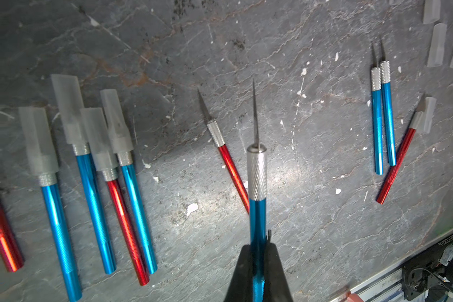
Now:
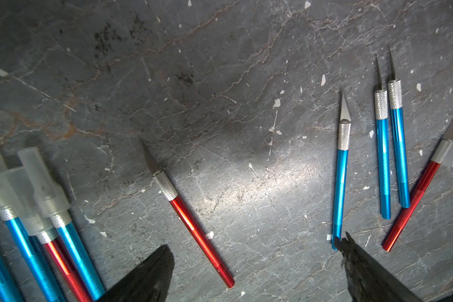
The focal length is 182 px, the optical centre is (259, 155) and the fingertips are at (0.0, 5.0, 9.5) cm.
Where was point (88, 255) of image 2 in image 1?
[139, 200]
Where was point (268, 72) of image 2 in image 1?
[299, 46]
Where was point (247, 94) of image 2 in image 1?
[283, 62]
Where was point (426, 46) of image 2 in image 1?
[403, 39]
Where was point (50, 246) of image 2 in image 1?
[112, 185]
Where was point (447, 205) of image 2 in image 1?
[420, 167]
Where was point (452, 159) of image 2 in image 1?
[423, 126]
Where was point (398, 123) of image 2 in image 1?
[387, 95]
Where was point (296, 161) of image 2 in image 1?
[315, 121]
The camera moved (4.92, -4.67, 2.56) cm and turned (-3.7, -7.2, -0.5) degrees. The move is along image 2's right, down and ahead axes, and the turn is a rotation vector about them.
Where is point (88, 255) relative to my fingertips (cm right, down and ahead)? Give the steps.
Match in image 1: (139, 200)
Lens distortion: small
With the camera's turn undone = (139, 200) rotated by (3.7, 7.2, 0.5) degrees = (170, 184)
Parallax in x = 170 - 88 = 82 px
Pixels from centre = 170 - 259 = -89 px
Depth = (focal length × move right - pixels from centre × move ahead) / parallax = (182 × 4.92 - (-89) × 2.56) / 82 = (895.44 - (-227.84)) / 82 = 1123.28 / 82 = 13.7 cm
Right of the camera ≈ -12.9 cm
Down from the camera ≈ 7.1 cm
Offset = (right, down, depth) - fingertips = (-12.9, 7.1, 13.7) - (0.0, 5.0, 9.5) = (-12.9, 2.1, 4.2) cm
Would the fingertips close on that exact spot? no
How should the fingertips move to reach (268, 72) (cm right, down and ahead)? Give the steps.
Match in image 1: (299, 46)
Lens distortion: small
With the camera's turn undone = (299, 46) rotated by (3.7, 7.2, 0.5) degrees = (327, 25)
Parallax in x = 327 - 268 = 59 px
Pixels from centre = 327 - 259 = 68 px
Depth = (focal length × move right - pixels from centre × move ahead) / parallax = (182 × 4.92 - 68 × 2.56) / 59 = (895.44 - 174.08) / 59 = 721.36 / 59 = 12.2 cm
Right of the camera ≈ 0.7 cm
Down from the camera ≈ -5.2 cm
Offset = (right, down, depth) - fingertips = (0.7, -5.2, 12.2) - (0.0, 5.0, 9.5) = (0.7, -10.2, 2.7) cm
Would the fingertips close on that exact spot? no
